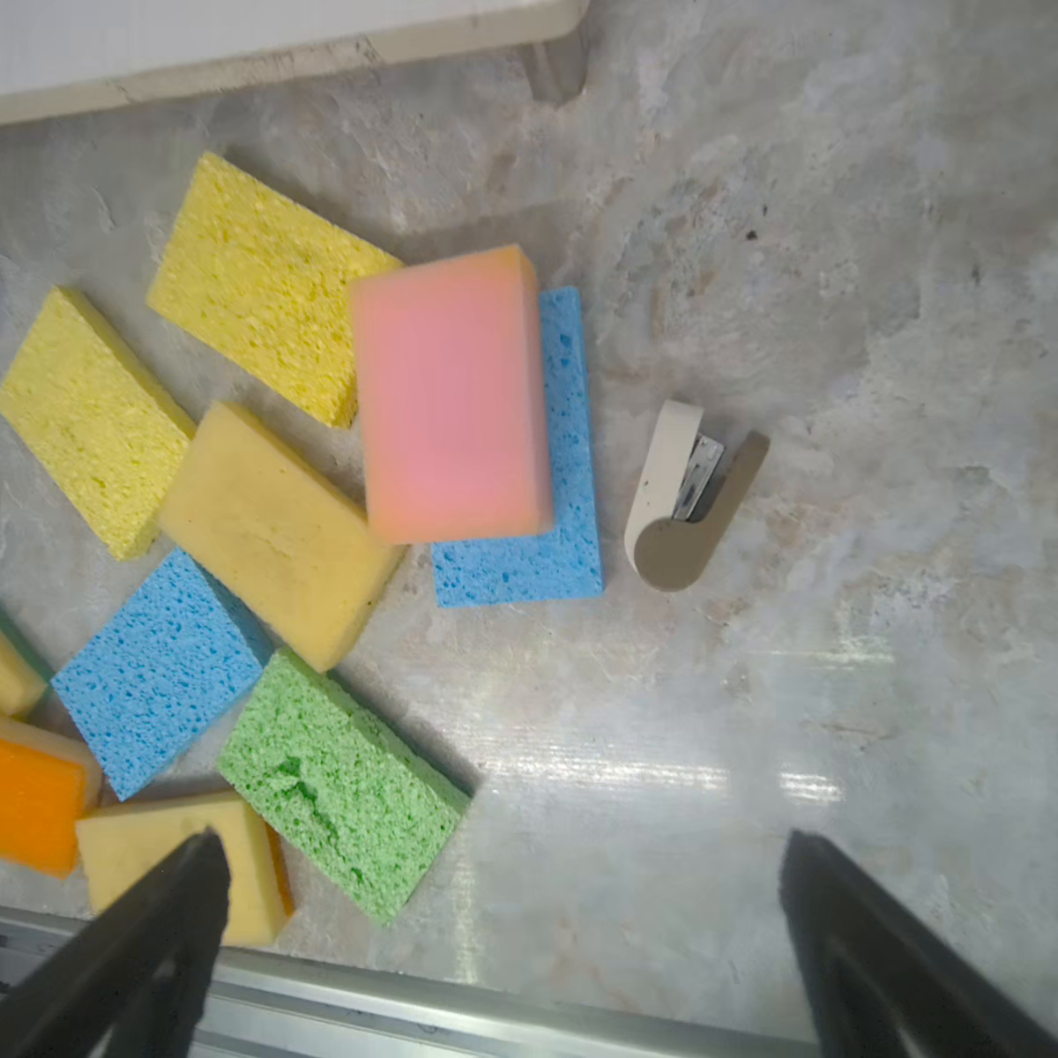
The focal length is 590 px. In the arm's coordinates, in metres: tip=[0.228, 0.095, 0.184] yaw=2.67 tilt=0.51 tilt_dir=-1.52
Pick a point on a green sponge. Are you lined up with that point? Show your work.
Green sponge: pixel (353, 799)
Spot straight below the gripper: (624, 642)
Offset right in the picture ≈ -0.126 m
Offset up in the picture ≈ -0.074 m
Picture right, in the arm's axes = (cos(yaw), sin(yaw)) = (cos(2.67), sin(2.67)) = (-0.891, 0.454)
Picture up, in the arm's axes = (-sin(yaw), cos(yaw)) = (-0.454, -0.891)
Move = offset right × picture right + offset up × picture up = -0.126 × (-0.891, 0.454) + (-0.074) × (-0.454, -0.891) = (0.146, 0.009) m
Target = tip + move = (0.228, 0.095) + (0.146, 0.009) = (0.374, 0.104) m
Length of the move = √(0.146² + 0.009²) = 0.146 m
Lined up (within 0.02 m)? 0.146 ≥ 0.02, so no
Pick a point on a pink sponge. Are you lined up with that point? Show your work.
Pink sponge: pixel (447, 317)
Spot straight below the gripper: (624, 642)
Offset right in the picture ≈ -0.065 m
Offset up in the picture ≈ 0.126 m
Picture right, in the arm's axes = (cos(yaw), sin(yaw)) = (cos(2.67), sin(2.67)) = (-0.891, 0.454)
Picture up, in the arm's axes = (-sin(yaw), cos(yaw)) = (-0.454, -0.891)
Move = offset right × picture right + offset up × picture up = -0.065 × (-0.891, 0.454) + 0.126 × (-0.454, -0.891) = (0.001, -0.142) m
Target = tip + move = (0.228, 0.095) + (0.001, -0.142) = (0.229, -0.047) m
Length of the move = √(0.001² + (-0.142)²) = 0.142 m
Lined up (within 0.02 m)? 0.142 ≥ 0.02, so no
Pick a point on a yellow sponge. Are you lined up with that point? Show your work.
Yellow sponge: pixel (259, 266)
Spot straight below the gripper: (624, 642)
Offset right in the picture ≈ -0.171 m
Offset up in the picture ≈ 0.164 m
Picture right, in the arm's axes = (cos(yaw), sin(yaw)) = (cos(2.67), sin(2.67)) = (-0.891, 0.454)
Picture up, in the arm's axes = (-sin(yaw), cos(yaw)) = (-0.454, -0.891)
Move = offset right × picture right + offset up × picture up = -0.171 × (-0.891, 0.454) + 0.164 × (-0.454, -0.891) = (0.078, -0.224) m
Target = tip + move = (0.228, 0.095) + (0.078, -0.224) = (0.306, -0.129) m
Length of the move = √(0.078² + (-0.224)²) = 0.237 m
Lined up (within 0.02 m)? 0.237 ≥ 0.02, so no
